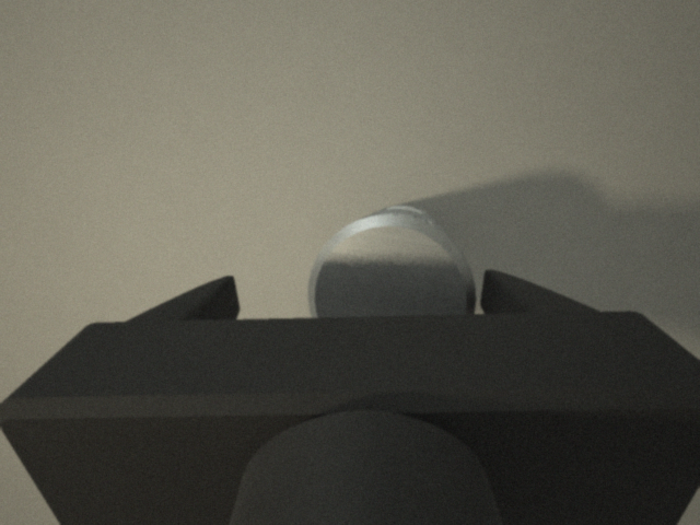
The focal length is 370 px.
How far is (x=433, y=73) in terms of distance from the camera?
0.775 feet

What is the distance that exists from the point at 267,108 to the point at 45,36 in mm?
181

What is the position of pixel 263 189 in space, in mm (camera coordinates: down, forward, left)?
(-53, 269, 63)

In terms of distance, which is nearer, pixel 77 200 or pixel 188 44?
pixel 188 44

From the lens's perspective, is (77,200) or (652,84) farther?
(77,200)

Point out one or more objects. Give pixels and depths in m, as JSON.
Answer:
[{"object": "can", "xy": [392, 269], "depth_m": 0.140}]

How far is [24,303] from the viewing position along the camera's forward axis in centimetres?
32.5

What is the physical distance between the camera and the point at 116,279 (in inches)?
11.98

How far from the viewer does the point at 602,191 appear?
0.761ft

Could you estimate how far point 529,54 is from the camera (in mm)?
225

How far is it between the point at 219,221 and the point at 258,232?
32mm

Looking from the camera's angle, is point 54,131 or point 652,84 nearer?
point 652,84

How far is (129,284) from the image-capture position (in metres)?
0.303

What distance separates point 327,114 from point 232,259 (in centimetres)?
12.7

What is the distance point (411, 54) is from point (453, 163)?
7.4cm

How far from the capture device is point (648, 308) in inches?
9.43

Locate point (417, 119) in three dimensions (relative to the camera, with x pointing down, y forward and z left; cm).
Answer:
(-9.3, 24.3, -4.4)

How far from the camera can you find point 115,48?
0.269 m
